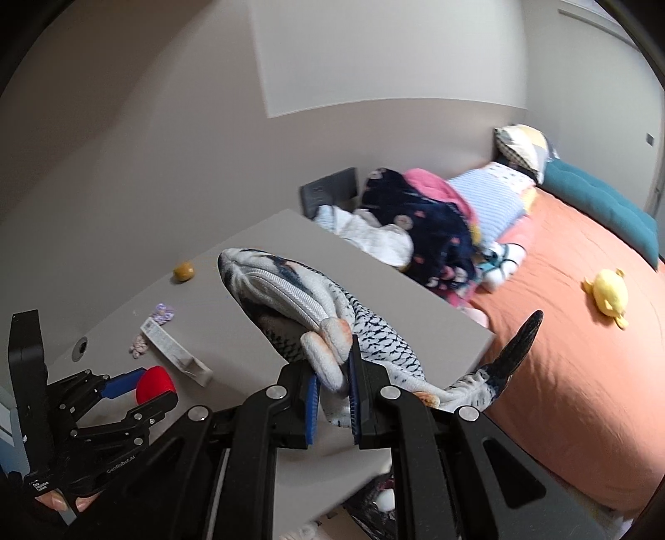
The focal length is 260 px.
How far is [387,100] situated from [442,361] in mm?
676

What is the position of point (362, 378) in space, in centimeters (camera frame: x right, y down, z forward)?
(1.0, 3.4, 8.4)

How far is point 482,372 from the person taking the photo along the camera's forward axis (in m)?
0.116

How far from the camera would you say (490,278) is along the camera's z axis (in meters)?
0.631

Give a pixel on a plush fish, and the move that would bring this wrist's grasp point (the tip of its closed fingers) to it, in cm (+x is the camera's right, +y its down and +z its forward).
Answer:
(316, 316), offset (-0.9, -2.1, -1.8)

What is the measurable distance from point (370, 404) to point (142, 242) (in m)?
0.501

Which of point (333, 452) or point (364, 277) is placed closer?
point (333, 452)

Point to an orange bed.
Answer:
(582, 353)

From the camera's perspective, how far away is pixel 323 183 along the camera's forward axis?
59.1 centimetres

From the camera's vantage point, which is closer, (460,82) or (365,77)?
(365,77)

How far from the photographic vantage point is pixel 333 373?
96mm

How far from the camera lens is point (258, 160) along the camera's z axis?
1.519 ft

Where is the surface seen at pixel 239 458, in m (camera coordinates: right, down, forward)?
(-0.023, 0.043, 0.048)

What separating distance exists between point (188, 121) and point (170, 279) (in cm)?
30.5

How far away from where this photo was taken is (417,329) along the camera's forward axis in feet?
1.002

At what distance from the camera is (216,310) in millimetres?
363

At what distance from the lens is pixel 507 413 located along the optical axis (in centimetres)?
61.3

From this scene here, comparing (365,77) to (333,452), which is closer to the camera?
(333,452)

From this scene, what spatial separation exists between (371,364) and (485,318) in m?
0.652
